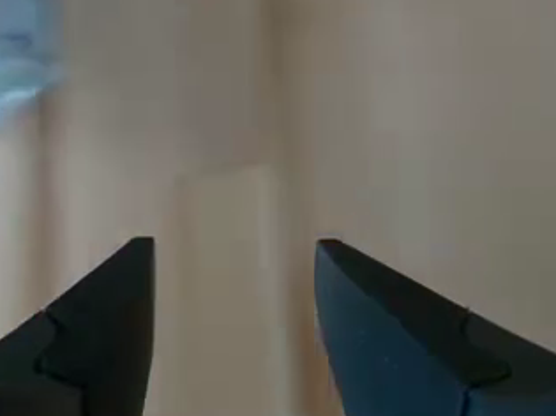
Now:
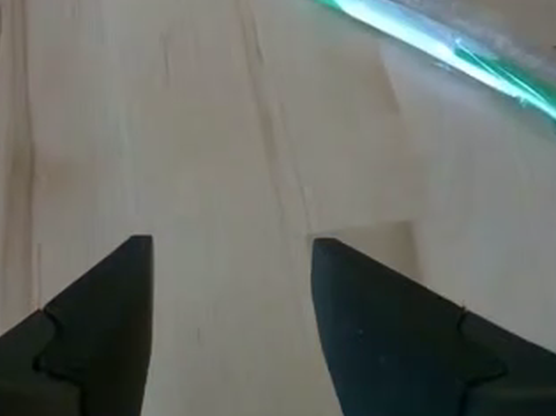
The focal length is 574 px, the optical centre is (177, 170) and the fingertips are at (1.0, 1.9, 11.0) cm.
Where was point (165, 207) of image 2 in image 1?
[425, 44]
